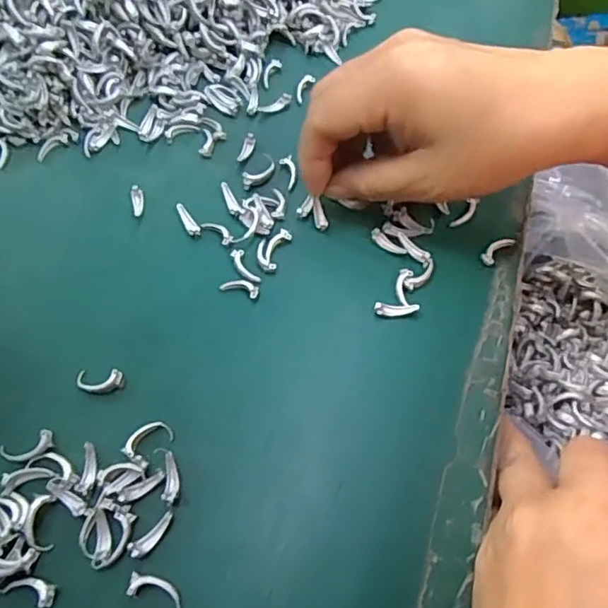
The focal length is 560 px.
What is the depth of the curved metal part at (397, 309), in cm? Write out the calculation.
Edges: (373, 308), (419, 310)
Actual size ≈ 2.1 cm
Size in pixels = √((419 − 373)² + (310 − 308)²) = 46 px
Distance from the camera = focal length × actual size ÷ size in pixels = 560 × 2.1 ÷ 46 = 25.6 cm
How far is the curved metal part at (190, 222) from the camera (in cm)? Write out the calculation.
Edges: (176, 205), (199, 235)
Actual size ≈ 2.0 cm
Size in pixels = √((199 − 176)² + (235 − 205)²) = 38 px
Distance from the camera = focal length × actual size ÷ size in pixels = 560 × 2.0 ÷ 38 = 29.5 cm
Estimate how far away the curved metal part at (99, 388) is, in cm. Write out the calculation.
Edges: (76, 384), (125, 380)
Actual size ≈ 2.2 cm
Size in pixels = √((125 − 76)² + (384 − 380)²) = 49 px
Distance from the camera = focal length × actual size ÷ size in pixels = 560 × 2.2 ÷ 49 = 25.1 cm
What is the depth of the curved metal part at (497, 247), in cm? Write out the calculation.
Edges: (485, 265), (513, 238)
Actual size ≈ 1.9 cm
Size in pixels = √((513 − 485)² + (265 − 238)²) = 39 px
Distance from the camera = focal length × actual size ÷ size in pixels = 560 × 1.9 ÷ 39 = 27.3 cm
